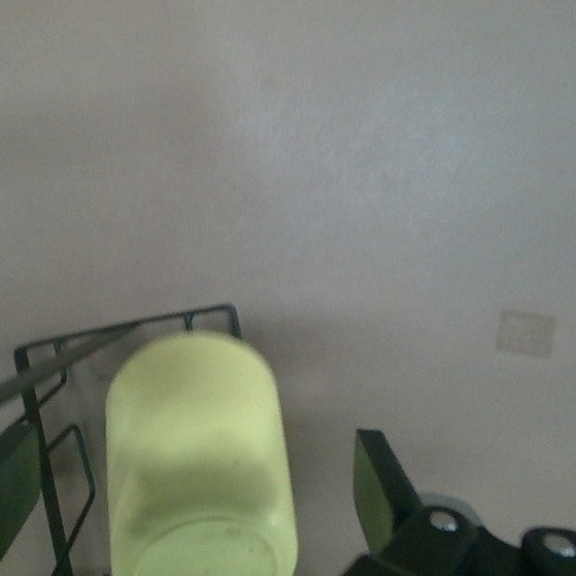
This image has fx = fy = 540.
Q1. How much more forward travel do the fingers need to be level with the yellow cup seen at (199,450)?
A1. 0.5 centimetres

